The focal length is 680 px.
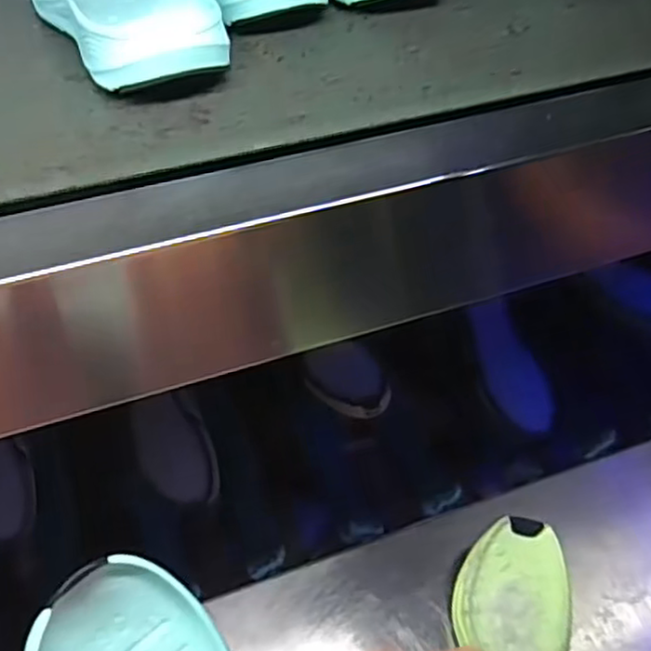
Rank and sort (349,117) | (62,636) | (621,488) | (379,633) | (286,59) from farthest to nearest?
1. (621,488)
2. (379,633)
3. (286,59)
4. (349,117)
5. (62,636)

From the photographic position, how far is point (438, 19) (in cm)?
43.9

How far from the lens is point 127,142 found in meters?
0.324

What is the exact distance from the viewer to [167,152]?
12.63 inches

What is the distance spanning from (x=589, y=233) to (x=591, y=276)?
121 millimetres

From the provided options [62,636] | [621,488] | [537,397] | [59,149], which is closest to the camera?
[62,636]

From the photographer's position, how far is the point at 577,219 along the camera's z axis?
760 millimetres

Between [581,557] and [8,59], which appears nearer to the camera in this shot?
[8,59]

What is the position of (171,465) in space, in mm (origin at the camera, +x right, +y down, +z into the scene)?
(-159, 143, 691)

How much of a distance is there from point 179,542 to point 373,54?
0.498m

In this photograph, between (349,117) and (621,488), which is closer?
(349,117)

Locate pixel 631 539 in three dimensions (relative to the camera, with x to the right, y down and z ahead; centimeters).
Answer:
(27.4, 19.3, 65.3)

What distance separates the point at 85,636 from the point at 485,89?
0.330m

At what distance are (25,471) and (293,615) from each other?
0.304 meters

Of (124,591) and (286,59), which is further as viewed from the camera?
(286,59)

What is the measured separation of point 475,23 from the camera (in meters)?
0.435

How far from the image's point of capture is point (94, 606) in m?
0.271

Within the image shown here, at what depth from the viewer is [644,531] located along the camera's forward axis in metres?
0.664

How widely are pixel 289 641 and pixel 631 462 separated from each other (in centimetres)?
37.3

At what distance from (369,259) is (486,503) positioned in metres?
0.261

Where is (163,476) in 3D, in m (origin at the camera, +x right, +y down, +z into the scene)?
(-0.167, 0.154, 0.688)

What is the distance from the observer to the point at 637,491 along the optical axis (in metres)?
0.686

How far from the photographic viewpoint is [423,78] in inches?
15.06
